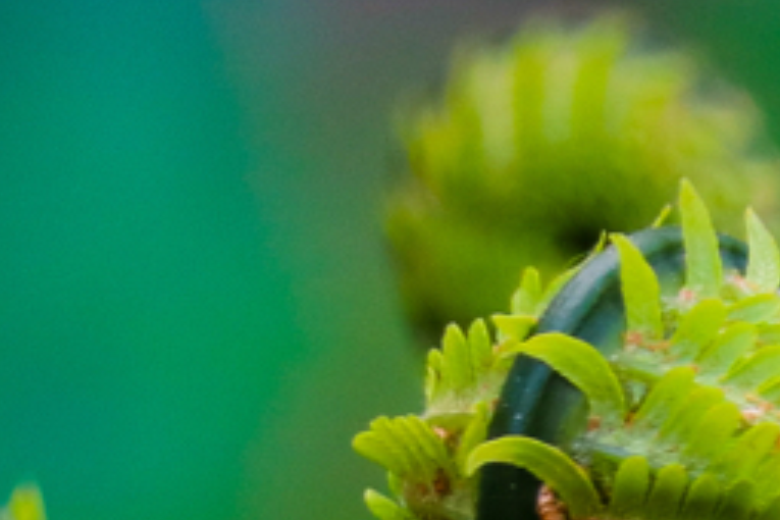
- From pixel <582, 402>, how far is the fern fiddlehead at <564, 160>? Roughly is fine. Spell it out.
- four inches
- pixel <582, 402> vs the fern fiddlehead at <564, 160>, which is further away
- the fern fiddlehead at <564, 160>
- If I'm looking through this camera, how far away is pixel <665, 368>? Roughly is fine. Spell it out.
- five inches
